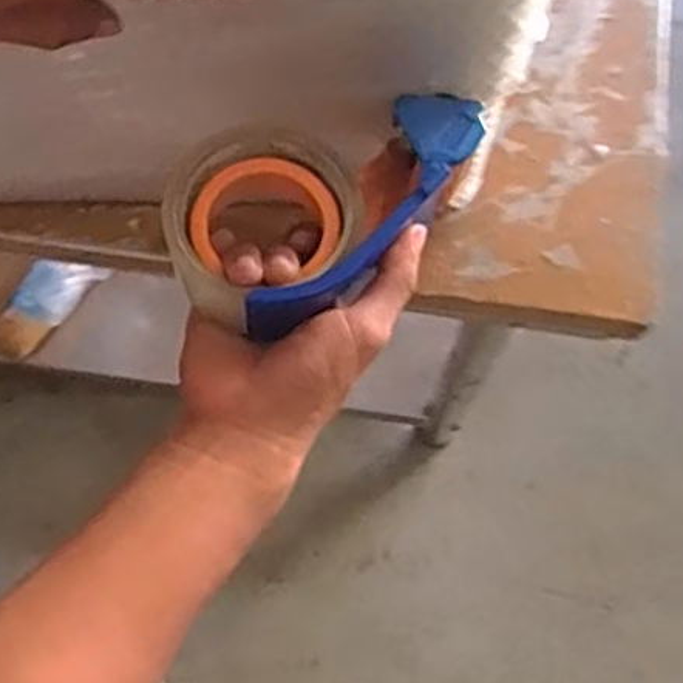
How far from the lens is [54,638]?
36.2 cm

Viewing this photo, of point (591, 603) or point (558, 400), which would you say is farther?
point (558, 400)

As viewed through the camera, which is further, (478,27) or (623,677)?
(623,677)

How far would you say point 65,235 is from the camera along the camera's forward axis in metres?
0.599

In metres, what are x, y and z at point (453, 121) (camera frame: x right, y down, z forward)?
(0.055, -0.107, 0.441)

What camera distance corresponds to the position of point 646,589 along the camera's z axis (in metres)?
1.271

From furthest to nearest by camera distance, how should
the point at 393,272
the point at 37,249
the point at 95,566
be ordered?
1. the point at 37,249
2. the point at 393,272
3. the point at 95,566

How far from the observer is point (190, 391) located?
0.432 meters

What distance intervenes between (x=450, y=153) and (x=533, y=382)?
1.019 meters

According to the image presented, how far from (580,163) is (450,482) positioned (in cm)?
82.1

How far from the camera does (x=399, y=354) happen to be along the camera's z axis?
1.193 meters

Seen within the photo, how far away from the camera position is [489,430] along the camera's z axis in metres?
1.399

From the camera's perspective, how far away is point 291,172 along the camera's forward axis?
1.459 feet

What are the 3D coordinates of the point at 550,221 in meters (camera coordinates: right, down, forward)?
(0.138, -0.079, 0.598)

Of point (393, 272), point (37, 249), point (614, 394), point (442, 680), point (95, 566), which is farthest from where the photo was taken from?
point (614, 394)

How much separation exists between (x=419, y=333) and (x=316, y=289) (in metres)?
0.772

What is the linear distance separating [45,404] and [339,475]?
45.2 cm

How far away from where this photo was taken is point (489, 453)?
1.388 metres

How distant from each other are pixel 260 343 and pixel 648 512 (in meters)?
1.031

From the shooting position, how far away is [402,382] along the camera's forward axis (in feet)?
3.961

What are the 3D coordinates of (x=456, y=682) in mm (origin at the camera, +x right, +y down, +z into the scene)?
(156, 460, 1254)

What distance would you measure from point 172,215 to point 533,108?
311 millimetres

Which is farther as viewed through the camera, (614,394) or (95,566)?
(614,394)
